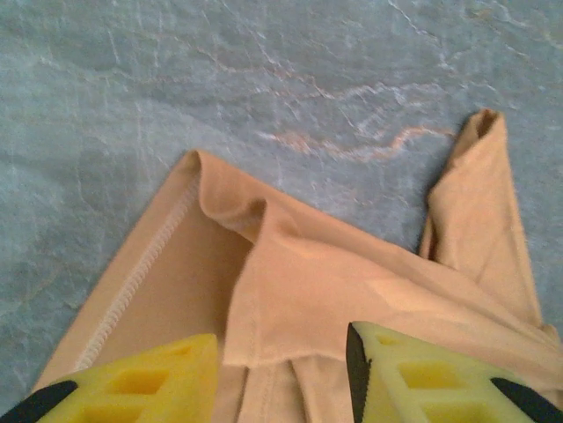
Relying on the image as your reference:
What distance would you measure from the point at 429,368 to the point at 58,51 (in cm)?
16.5

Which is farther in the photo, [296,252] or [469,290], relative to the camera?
[469,290]

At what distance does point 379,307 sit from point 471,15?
0.697 feet

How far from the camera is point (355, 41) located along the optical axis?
0.199 metres

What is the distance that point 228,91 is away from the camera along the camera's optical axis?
0.168 metres

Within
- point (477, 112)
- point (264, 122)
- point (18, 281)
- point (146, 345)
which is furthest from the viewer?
point (477, 112)

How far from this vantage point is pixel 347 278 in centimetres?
18.5

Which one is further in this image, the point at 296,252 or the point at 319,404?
the point at 319,404

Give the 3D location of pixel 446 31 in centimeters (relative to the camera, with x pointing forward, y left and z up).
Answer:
(23.2, -11.4, 12.2)

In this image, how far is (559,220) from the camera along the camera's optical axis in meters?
0.322

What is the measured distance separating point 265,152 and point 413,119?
0.361ft

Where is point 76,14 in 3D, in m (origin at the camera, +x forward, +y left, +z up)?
(0.138, 0.081, 0.079)

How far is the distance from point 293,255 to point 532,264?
262mm

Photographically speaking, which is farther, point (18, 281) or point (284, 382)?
point (284, 382)

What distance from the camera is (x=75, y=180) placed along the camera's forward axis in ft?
0.469

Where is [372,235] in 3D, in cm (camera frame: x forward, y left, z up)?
(21.5, -5.9, -1.4)

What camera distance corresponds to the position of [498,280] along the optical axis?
0.275 meters

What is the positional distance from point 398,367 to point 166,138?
0.438 ft

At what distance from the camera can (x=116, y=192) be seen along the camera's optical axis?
0.150m

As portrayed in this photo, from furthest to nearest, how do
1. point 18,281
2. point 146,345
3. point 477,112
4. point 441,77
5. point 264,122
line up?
point 477,112 → point 441,77 → point 264,122 → point 146,345 → point 18,281

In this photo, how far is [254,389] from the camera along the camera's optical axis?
7.29 inches

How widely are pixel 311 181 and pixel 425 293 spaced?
100 mm

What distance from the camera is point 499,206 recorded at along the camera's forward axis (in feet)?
0.868
